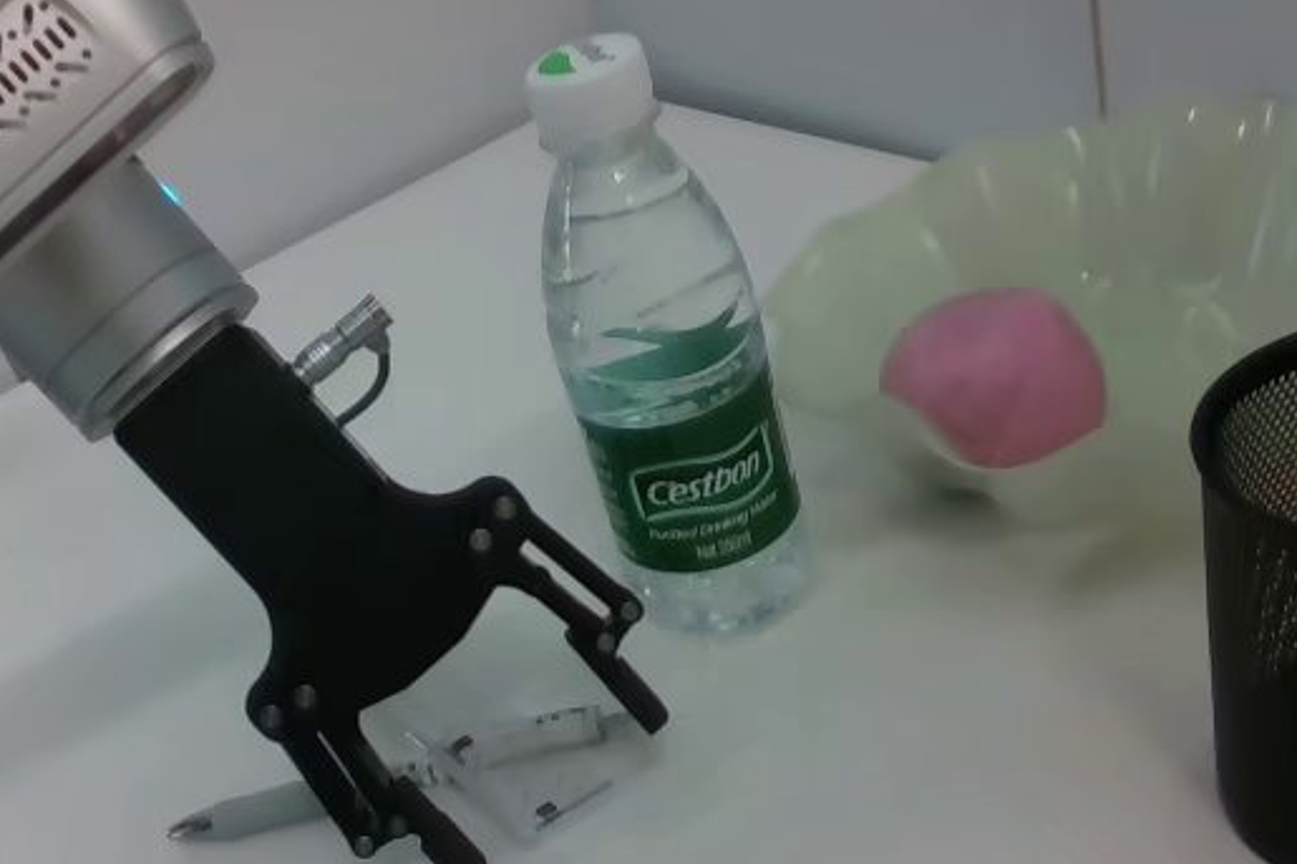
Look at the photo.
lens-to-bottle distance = 42.1 centimeters
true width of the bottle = 5.9 centimeters
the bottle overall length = 18.1 centimeters
